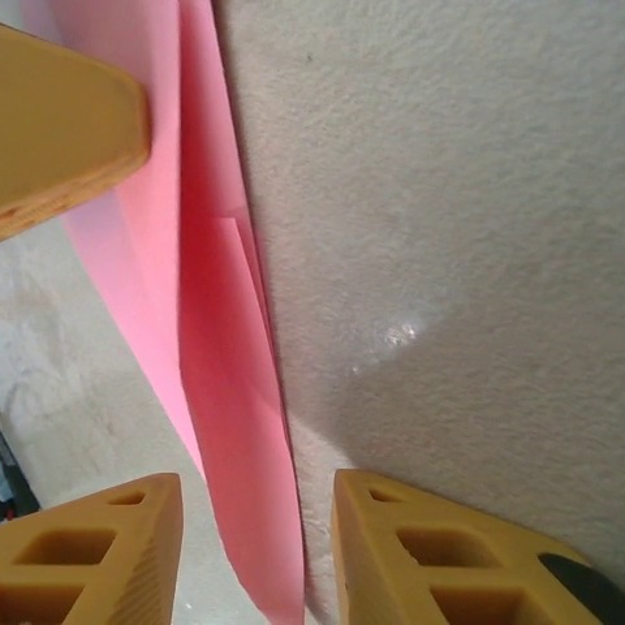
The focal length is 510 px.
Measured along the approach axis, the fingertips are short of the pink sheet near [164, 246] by 0.04 metres.
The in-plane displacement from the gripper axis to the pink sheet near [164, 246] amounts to 0.02 metres to the left and 0.03 metres up.
